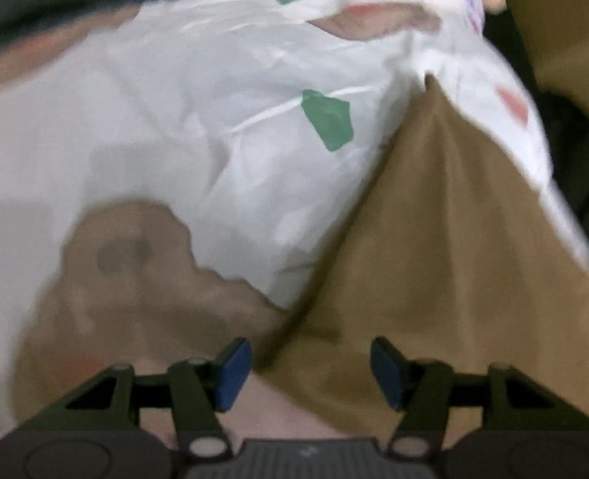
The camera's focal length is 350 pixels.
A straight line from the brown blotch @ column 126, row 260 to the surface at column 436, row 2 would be 465 millimeters long.
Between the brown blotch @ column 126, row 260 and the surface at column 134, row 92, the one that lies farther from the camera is the surface at column 134, row 92.
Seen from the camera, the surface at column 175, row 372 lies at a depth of 90 millimeters.
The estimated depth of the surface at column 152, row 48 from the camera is 238 millimeters.
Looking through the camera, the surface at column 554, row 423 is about 50 millimeters away.
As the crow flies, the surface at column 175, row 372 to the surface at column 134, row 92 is 209 millimeters.
